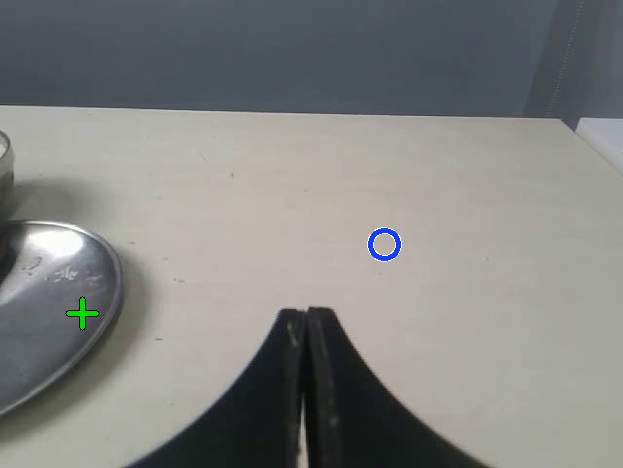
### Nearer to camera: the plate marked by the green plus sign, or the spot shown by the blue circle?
the plate marked by the green plus sign

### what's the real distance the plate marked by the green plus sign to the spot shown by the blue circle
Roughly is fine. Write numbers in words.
twenty-five centimetres

